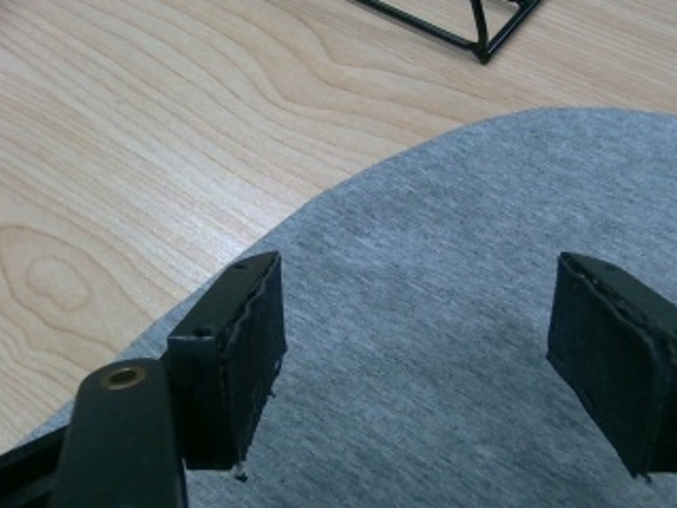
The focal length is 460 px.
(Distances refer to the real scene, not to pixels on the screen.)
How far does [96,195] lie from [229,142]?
0.047 meters

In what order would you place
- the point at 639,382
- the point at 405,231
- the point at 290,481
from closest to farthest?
the point at 639,382
the point at 290,481
the point at 405,231

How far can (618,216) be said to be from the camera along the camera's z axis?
5.06 inches

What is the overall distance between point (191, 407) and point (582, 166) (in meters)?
0.129

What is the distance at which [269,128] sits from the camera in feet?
0.537

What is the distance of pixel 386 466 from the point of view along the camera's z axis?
11.0cm

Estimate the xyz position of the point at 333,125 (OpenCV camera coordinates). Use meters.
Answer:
(-0.001, -0.045, 0.161)

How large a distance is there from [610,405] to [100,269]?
0.458ft

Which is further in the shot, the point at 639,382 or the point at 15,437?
the point at 15,437

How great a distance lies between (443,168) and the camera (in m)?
0.142

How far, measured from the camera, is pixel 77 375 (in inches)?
5.18

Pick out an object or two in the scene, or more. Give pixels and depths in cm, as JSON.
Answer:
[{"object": "flat grey beanie", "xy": [565, 180], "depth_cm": 13.6}]

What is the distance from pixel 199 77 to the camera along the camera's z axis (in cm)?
17.9

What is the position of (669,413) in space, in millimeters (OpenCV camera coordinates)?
(47, 23, 61)

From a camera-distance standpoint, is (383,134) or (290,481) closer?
(290,481)

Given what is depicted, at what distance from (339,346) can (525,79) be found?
0.382 feet

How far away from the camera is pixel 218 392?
0.066 m

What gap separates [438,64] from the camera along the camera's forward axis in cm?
16.8
